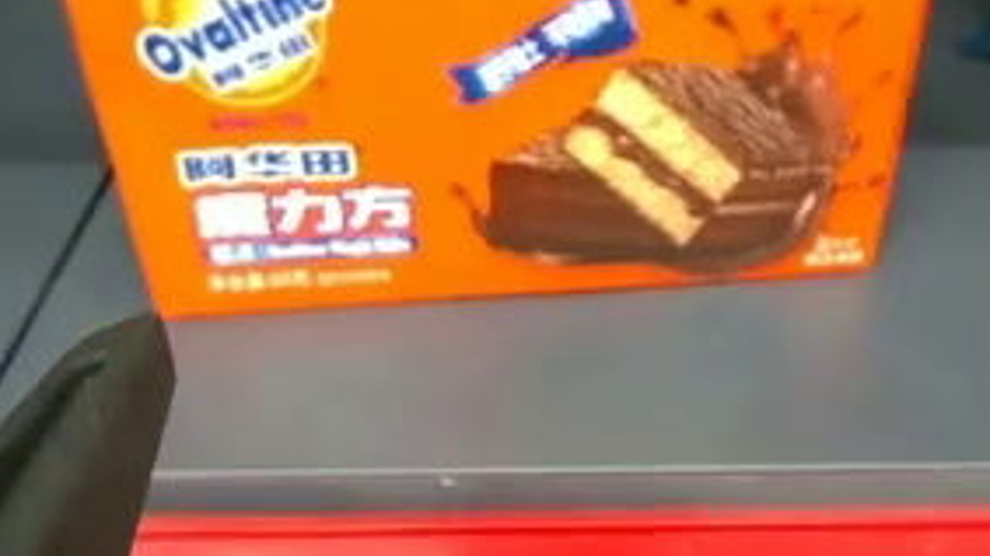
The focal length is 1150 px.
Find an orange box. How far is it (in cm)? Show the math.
Location: (498, 47)
Edges: (85, 74), (917, 38)
Apparent span = √((917 − 85)² + (74 − 38)²) = 833 px
Physical span ≈ 19.8 cm
Distance from the camera = focal length × physical span / apparent span = 1150 × 19.8 / 833 = 27.3 cm
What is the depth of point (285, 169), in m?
0.29
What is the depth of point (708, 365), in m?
0.29
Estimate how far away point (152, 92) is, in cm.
27.2
